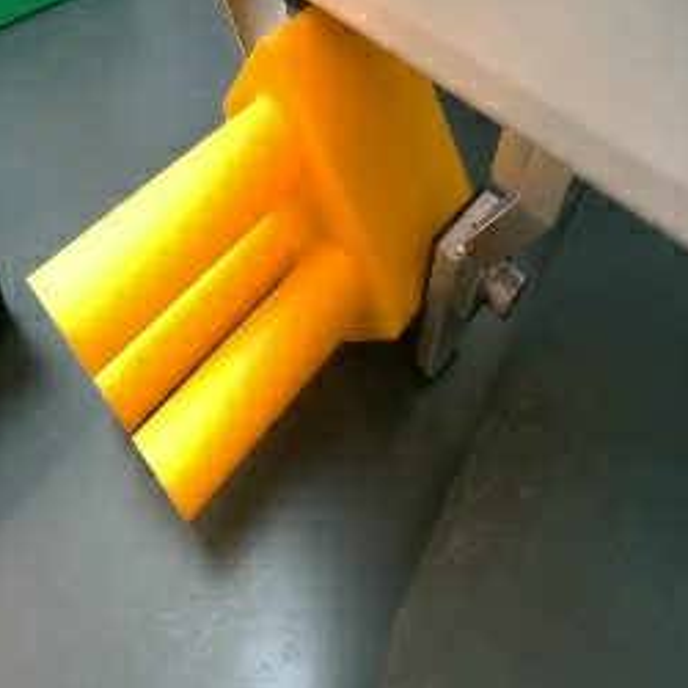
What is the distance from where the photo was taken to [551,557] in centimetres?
8.0

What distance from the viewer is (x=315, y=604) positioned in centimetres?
10.3

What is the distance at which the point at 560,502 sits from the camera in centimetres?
8.6

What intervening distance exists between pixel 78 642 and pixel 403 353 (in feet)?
0.34

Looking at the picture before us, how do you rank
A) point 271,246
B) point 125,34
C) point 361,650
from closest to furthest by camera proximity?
point 361,650
point 271,246
point 125,34

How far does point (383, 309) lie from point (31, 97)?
0.21 meters

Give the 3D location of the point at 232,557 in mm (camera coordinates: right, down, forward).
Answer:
(-28, 40, 107)

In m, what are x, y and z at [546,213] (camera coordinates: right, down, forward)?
(0.044, -0.022, 0.095)

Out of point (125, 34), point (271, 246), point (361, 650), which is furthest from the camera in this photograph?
point (125, 34)

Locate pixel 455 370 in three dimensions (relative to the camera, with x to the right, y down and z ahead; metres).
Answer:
(0.035, 0.006, 0.138)

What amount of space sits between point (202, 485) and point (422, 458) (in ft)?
0.20

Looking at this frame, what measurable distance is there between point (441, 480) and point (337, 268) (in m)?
0.05

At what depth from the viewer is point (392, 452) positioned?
0.12 meters

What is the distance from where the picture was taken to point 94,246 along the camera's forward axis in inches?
3.52

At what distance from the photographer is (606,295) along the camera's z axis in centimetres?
11.9

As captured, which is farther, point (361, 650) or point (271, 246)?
point (271, 246)

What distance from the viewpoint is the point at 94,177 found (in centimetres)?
17.8

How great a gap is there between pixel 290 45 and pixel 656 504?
0.10 metres

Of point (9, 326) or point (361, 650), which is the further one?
point (9, 326)

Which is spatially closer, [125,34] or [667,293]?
[667,293]

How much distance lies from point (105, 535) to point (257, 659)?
0.05m

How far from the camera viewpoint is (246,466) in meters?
0.12

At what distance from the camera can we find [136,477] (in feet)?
0.38
